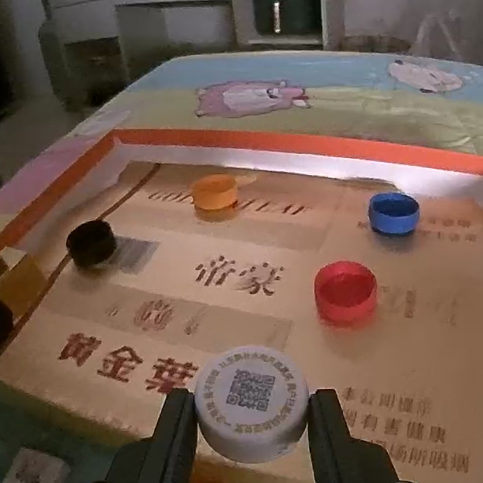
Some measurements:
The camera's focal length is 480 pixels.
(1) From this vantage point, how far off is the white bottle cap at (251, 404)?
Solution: Maybe 11.7 centimetres.
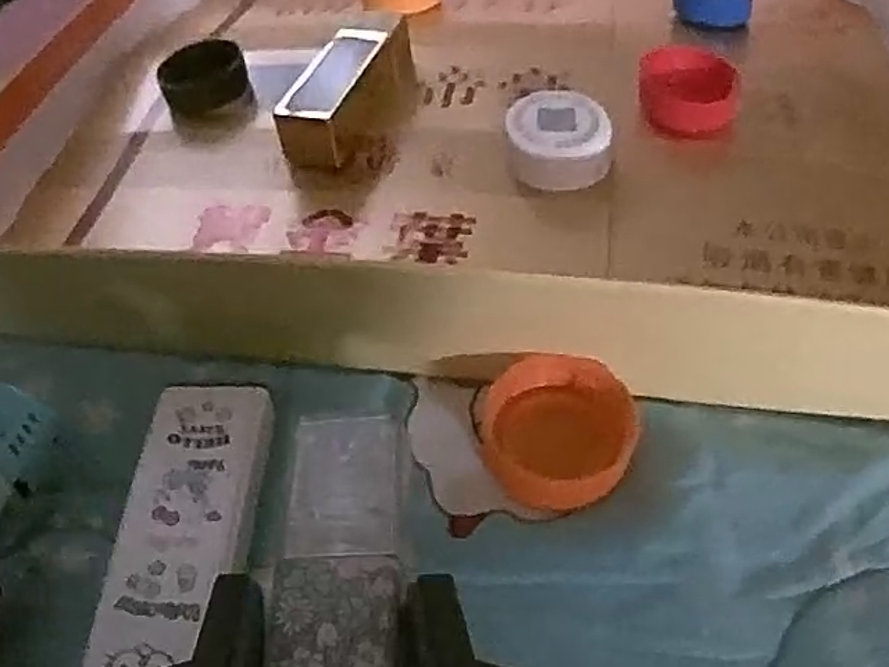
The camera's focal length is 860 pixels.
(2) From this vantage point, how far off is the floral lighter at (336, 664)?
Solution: Maybe 11.7 centimetres.
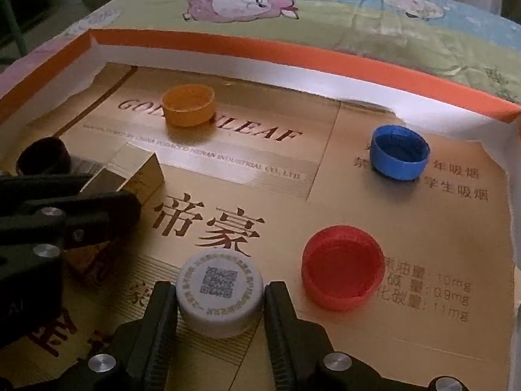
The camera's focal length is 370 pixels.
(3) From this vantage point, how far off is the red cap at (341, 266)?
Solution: Maybe 12.5 centimetres.
